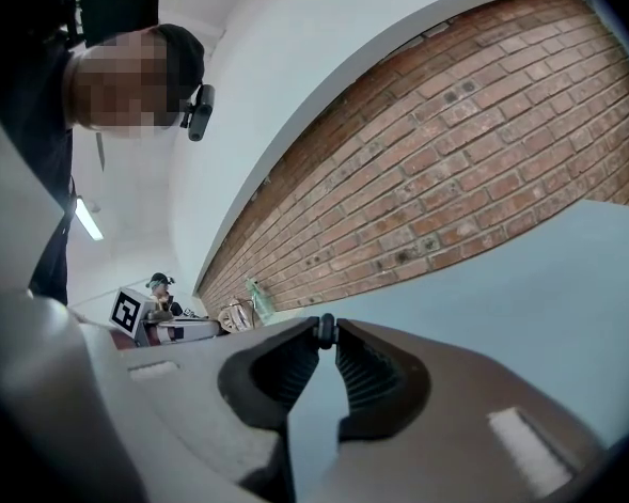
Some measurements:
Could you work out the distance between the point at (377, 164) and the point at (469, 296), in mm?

I get 445 millimeters.

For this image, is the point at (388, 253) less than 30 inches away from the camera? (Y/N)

Y

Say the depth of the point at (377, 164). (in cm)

Estimated at 45.3 centimeters.

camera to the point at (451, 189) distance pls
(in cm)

34.7 centimeters, roughly.

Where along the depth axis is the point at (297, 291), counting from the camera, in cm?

87.4 centimeters or so.

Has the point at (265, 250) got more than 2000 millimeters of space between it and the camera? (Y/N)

N

